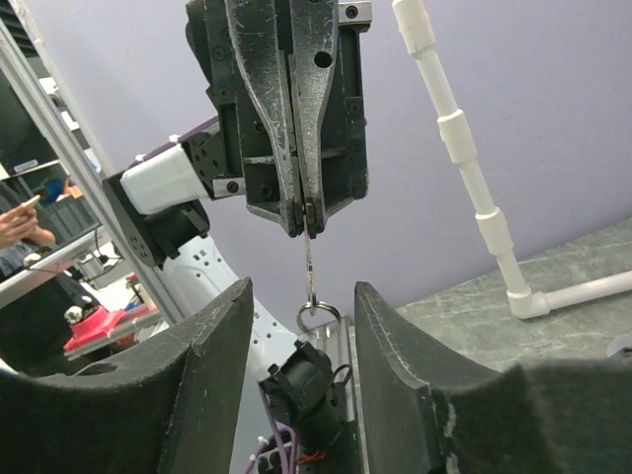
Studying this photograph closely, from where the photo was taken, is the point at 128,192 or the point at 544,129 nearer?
the point at 128,192

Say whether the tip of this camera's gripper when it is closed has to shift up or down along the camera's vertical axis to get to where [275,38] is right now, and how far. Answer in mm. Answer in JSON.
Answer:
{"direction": "up", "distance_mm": 103}

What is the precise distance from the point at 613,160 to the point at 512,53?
0.269 metres

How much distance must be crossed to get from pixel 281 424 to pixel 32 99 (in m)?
0.647

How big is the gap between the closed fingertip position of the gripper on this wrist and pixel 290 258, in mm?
683

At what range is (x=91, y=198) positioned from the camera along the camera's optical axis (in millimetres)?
743

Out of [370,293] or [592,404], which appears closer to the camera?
[592,404]

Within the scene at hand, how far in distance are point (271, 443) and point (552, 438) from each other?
0.676 meters

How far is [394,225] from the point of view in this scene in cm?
80.0

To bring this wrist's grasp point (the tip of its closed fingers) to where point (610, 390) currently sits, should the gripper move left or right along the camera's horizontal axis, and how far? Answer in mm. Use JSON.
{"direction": "right", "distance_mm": 27}

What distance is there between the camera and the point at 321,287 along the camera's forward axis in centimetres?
85.1

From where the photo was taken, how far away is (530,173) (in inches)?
29.89

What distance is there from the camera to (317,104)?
165 mm

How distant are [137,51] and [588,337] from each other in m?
0.835

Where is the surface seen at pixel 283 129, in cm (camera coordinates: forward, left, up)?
(15.8, 1.2, 4.0)

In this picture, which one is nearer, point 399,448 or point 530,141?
point 399,448

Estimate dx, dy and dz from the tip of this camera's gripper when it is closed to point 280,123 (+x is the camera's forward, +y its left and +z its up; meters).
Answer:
(0.011, 0.008, 0.060)

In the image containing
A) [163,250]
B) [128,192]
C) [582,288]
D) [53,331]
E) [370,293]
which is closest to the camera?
[370,293]

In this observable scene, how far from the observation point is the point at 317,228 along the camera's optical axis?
14.2cm

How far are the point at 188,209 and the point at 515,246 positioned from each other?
0.604 meters

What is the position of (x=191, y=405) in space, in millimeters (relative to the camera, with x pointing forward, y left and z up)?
(78, 23, -31)

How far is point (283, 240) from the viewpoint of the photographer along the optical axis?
0.818 m

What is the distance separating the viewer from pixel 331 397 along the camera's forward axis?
1.985ft

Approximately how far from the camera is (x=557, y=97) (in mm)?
714

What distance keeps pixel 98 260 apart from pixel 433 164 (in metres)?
0.750

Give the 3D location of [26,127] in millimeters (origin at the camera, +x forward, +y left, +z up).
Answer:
(788, 537, 202)

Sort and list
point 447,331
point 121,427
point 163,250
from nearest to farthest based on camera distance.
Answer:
point 121,427
point 163,250
point 447,331
